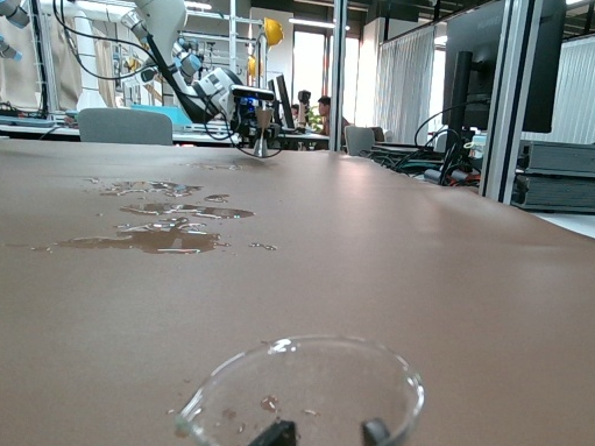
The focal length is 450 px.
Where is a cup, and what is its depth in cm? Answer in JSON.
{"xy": [303, 422], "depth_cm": 16.1}
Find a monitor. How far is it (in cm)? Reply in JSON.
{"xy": [473, 32], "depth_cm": 124.5}
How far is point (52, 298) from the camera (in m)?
0.28
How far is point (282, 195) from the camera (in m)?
0.73
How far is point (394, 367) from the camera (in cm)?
21.0
